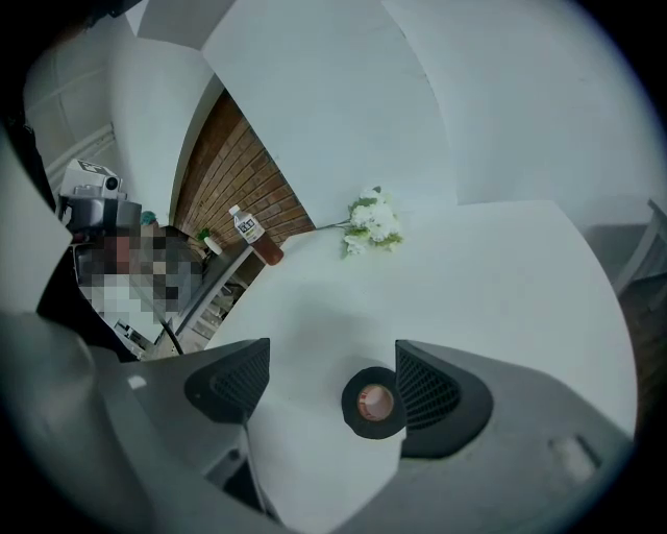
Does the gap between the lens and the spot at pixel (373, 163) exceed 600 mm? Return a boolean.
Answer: False
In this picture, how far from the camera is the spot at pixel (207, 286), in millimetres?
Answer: 797
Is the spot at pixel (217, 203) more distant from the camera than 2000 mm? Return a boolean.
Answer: False
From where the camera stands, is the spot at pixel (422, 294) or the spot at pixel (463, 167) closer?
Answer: spot at pixel (422, 294)
